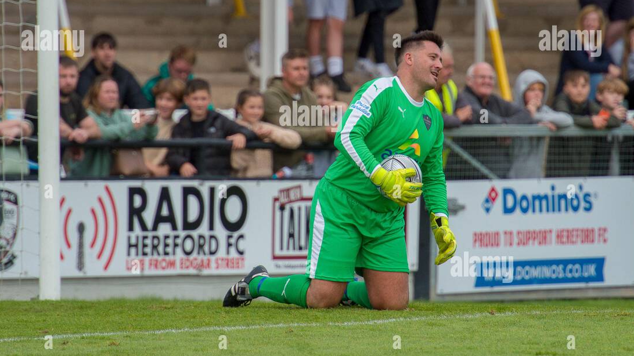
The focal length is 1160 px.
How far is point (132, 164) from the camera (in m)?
9.664
